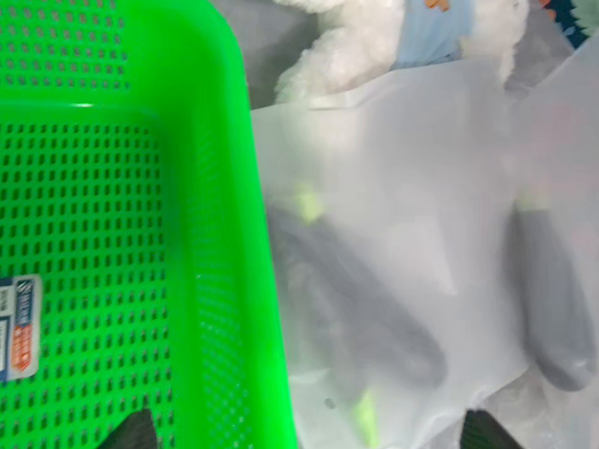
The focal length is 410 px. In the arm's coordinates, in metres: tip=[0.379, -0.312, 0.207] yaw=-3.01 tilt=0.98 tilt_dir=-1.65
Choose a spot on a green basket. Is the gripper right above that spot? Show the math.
Green basket: at (1, 119)
Going straight down, the gripper lands at: (245, 430)
Error right in the image ≈ -0.171 m
Error up in the image ≈ 0.177 m
Image right, in the arm's axes = (cos(yaw), sin(yaw)) = (cos(-3.01), sin(-3.01)) = (-0.991, -0.131)
Image up, in the arm's axes = (-sin(yaw), cos(yaw)) = (0.131, -0.991)
Move = error right * image right + error up * image up = -0.171 * (-0.991, -0.131) + 0.177 * (0.131, -0.991) = (0.193, -0.153) m
New position = tip + move = (0.379, -0.312) + (0.193, -0.153) = (0.572, -0.465) m
Distance to move = sqrt(0.193^2 + (-0.153)^2) = 0.246 m
Lined up (within 0.02 m)? 0.246 >= 0.02, so no
